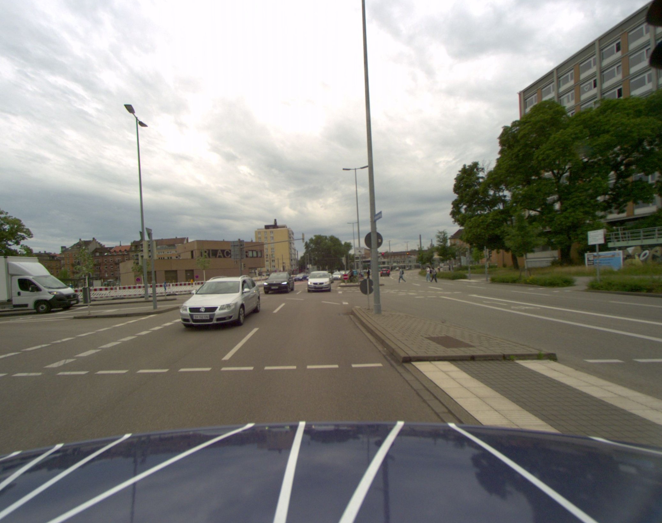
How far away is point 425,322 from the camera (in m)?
9.80

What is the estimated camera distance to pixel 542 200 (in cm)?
3401

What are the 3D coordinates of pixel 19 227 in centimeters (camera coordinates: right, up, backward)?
(-6800, 741, -5709)

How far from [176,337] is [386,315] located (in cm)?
688

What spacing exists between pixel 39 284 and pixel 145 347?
1501 centimetres

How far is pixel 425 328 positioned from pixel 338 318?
344 cm

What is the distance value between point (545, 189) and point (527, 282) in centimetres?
1675

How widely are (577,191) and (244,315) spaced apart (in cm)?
3828

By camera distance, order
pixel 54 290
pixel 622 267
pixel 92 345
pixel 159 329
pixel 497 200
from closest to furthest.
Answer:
pixel 92 345
pixel 159 329
pixel 54 290
pixel 622 267
pixel 497 200

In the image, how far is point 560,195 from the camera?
34361mm

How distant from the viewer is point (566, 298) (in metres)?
16.1

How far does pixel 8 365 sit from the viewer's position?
5228 mm

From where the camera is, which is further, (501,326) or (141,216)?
(141,216)

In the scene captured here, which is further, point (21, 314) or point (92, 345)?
point (21, 314)

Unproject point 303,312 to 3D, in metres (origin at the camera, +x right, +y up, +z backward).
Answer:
(-1.26, -2.26, -12.50)

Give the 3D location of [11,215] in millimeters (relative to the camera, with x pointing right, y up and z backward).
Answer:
(-71116, 10201, -58296)

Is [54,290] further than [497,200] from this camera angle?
No

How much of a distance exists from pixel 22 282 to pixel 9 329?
5.86 metres

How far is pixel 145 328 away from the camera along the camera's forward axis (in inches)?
371

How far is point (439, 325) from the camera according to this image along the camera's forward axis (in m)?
9.27

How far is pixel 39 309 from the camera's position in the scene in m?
14.0

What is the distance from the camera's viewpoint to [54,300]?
14.2 meters

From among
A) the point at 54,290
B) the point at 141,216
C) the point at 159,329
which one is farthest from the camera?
the point at 141,216
